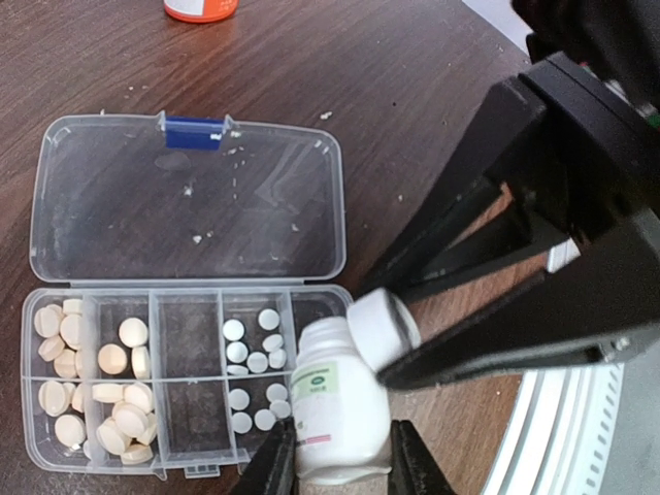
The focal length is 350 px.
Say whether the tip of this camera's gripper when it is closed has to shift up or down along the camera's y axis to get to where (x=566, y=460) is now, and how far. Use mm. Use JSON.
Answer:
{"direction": "down", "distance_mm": 80}

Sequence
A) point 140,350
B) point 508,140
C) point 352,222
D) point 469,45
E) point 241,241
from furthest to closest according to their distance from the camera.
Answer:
point 469,45 > point 352,222 > point 241,241 > point 140,350 > point 508,140

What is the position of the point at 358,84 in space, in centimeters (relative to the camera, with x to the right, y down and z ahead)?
(1.2, -11.6, 21.1)

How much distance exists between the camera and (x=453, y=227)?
0.090 meters

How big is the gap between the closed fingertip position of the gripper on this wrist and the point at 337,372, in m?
0.022

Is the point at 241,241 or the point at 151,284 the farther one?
the point at 241,241

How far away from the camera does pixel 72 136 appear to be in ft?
0.424

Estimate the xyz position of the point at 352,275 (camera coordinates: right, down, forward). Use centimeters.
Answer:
(0.6, 0.8, 16.0)

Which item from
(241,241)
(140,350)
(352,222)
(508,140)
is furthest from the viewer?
(352,222)

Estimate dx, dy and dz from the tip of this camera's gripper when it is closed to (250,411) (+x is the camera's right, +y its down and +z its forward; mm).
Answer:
(-35, 6, 27)

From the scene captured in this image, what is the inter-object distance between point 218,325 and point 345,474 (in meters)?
0.077

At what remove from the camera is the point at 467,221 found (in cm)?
8.9

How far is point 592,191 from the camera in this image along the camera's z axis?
0.071 meters

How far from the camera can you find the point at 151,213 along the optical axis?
0.134 m

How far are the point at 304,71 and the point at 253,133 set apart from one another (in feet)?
0.218

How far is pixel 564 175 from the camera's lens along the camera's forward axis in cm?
8.5

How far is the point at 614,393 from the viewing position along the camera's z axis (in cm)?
20.7

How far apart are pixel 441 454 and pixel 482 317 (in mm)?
112

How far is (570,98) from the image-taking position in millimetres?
63

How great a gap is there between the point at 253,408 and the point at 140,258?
2.96 inches

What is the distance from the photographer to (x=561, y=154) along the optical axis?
78mm

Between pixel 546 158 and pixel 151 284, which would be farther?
pixel 151 284

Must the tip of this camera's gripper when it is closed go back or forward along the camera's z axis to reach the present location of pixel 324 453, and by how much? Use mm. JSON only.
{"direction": "back", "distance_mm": 18}

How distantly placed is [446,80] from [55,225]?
28.7cm

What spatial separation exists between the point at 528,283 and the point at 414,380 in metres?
0.038

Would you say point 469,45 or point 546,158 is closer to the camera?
point 546,158

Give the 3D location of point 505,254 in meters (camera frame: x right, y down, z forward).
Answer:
(0.056, -0.001, 0.108)
